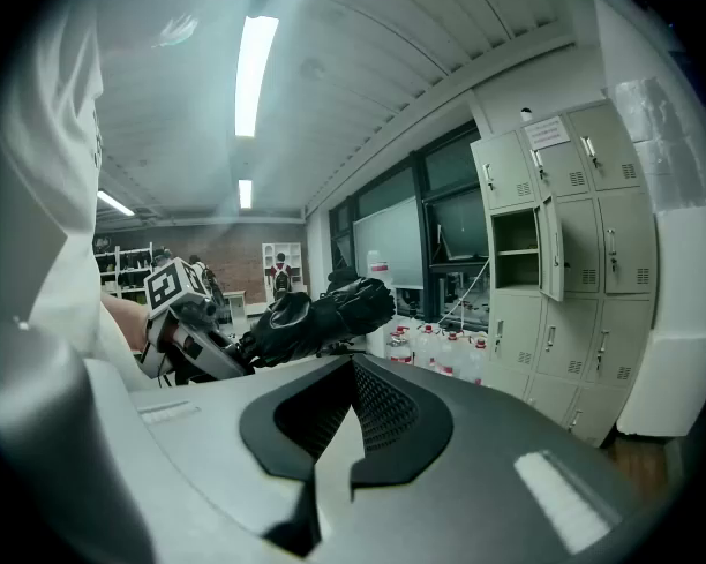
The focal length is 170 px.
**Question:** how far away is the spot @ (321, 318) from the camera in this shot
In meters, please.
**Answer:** Around 0.22 metres.

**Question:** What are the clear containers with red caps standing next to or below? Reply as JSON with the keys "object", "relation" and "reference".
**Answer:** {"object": "clear containers with red caps", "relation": "below", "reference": "window"}

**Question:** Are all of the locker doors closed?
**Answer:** No, one of the locker doors is standing open.

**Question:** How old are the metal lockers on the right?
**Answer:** Can't tell from the photo.

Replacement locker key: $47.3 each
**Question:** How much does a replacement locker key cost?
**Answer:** A replacement locker key costs $47.3.

